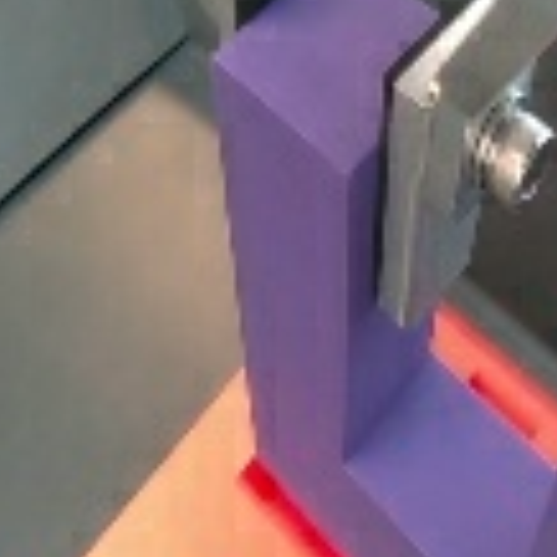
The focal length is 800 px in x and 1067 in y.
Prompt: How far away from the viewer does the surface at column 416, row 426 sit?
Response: 17 centimetres.

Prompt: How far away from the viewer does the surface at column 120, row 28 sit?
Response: 60 centimetres.

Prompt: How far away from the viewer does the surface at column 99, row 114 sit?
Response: 60 centimetres.

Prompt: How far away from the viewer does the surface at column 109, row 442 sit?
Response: 47 centimetres.

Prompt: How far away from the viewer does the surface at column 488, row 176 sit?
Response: 11 centimetres.

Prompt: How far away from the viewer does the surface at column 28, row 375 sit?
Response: 49 centimetres.

